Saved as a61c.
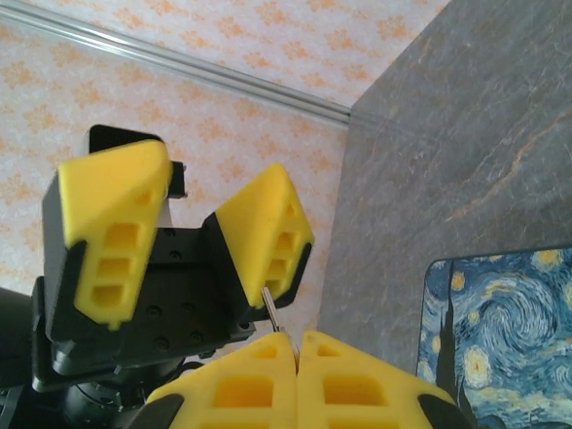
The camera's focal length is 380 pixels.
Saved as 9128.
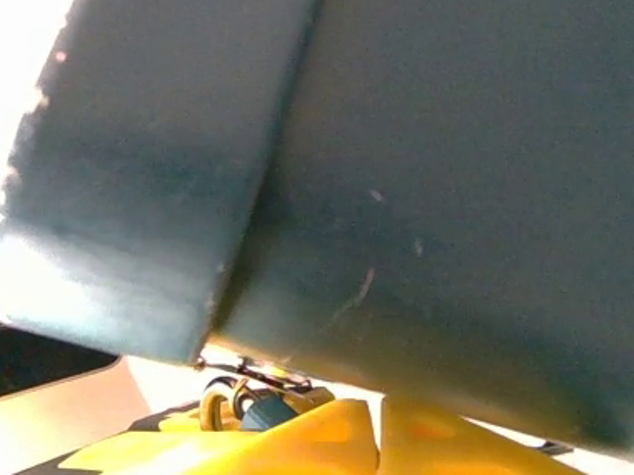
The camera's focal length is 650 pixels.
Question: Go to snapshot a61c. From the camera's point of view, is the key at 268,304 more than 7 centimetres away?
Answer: yes

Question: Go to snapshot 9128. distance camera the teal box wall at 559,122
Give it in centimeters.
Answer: 6.2 centimetres

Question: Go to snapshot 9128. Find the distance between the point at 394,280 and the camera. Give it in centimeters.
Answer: 6.2 centimetres

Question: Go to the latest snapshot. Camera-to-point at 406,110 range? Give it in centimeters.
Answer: 6.1 centimetres

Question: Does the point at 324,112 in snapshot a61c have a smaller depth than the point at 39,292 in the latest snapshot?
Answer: no

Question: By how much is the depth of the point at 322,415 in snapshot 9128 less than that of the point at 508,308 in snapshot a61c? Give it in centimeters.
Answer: 12.0 centimetres

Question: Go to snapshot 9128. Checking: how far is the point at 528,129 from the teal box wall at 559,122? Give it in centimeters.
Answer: 0.3 centimetres

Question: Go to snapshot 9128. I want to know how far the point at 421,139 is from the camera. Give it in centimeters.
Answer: 6.1 centimetres

